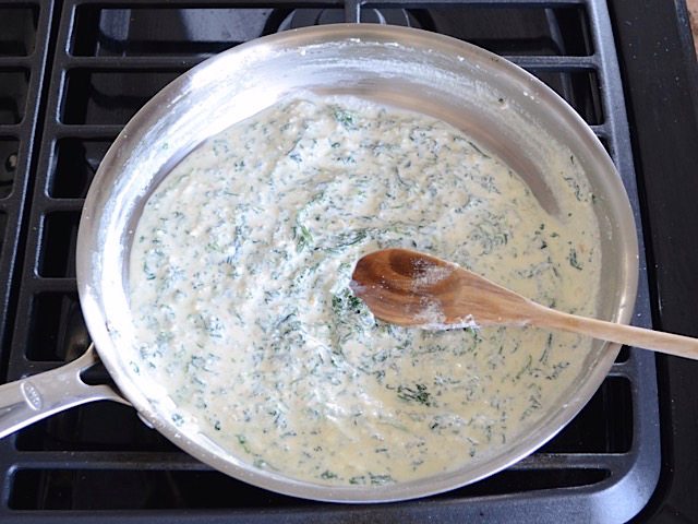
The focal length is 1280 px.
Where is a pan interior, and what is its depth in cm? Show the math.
Pixel: (374, 79)
Edges: (82, 223), (610, 162)
Size in the image = sqrt((610 - 82)^2 + (223 - 162)^2) = 532 px
Real size: about 28.5 cm
Distance from the camera = focal length * real size / size in the image = 1280 * 28.5 / 532 = 68.6 cm
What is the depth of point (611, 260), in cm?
64.0
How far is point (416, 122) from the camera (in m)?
0.71
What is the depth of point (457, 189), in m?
0.68
